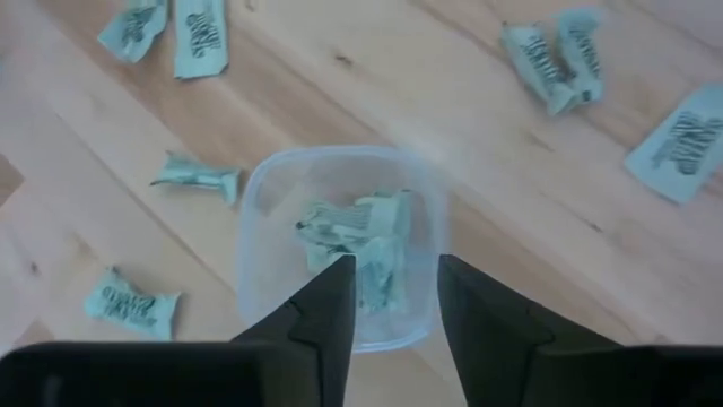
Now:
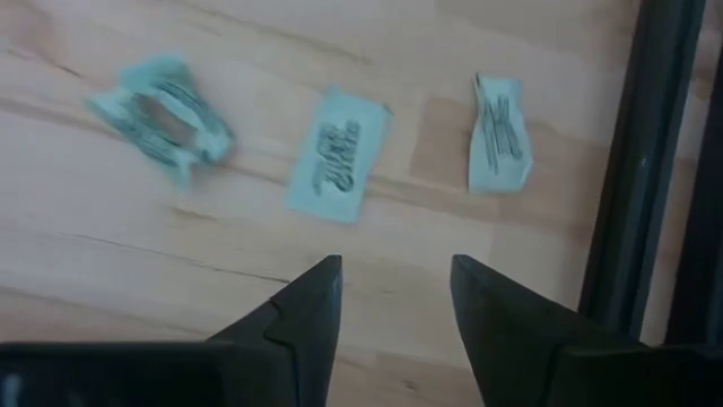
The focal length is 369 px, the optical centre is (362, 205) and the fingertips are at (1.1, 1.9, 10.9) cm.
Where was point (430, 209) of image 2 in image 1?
out of view
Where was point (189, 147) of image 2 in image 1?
[571, 85]
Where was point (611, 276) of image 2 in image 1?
out of view
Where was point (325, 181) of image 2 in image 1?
[667, 160]
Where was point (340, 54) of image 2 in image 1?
out of view
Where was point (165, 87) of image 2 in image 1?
[575, 33]
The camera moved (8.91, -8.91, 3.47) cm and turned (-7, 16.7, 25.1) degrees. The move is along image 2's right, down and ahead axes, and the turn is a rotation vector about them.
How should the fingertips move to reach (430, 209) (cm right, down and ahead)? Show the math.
Match in image 1: out of view, so can't triangulate
Depth by eye ≈ 18.8 cm
Right of the camera = (x - centre x) * depth / focal length = (430 - 362) * 18.8 / 369 = 3.5 cm
Down from the camera = (y - centre y) * depth / focal length = (209 - 205) * 18.8 / 369 = 0.2 cm
From the fingertips = (right, down, depth) - fingertips = (3.5, 0.2, 18.8) - (1.1, 1.9, 10.9) = (2.4, -1.7, 7.9) cm
Between the fingers? no
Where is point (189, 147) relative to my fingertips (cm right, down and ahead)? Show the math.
Match in image 1: (571, 85)
Lens distortion: small
With the camera's turn undone = (571, 85) rotated by (7, -16.7, -25.1) degrees = (382, -6)
Parallax in x = 382 - 189 = 193 px
Pixels from centre = 382 - 362 = 20 px
Depth = (focal length * move right - pixels from centre * move ahead) / parallax = (369 * 8.91 - 20 * 3.47) / 193 = (3287.79 - 69.4) / 193 = 3218.39 / 193 = 16.7 cm
Right of the camera = (x - centre x) * depth / focal length = (189 - 362) * 16.7 / 369 = -7.8 cm
Down from the camera = (y - centre y) * depth / focal length = (147 - 205) * 16.7 / 369 = -2.6 cm
From the fingertips = (right, down, depth) - fingertips = (-7.8, -2.6, 16.7) - (1.1, 1.9, 10.9) = (-8.9, -4.5, 5.8) cm
Between the fingers? no
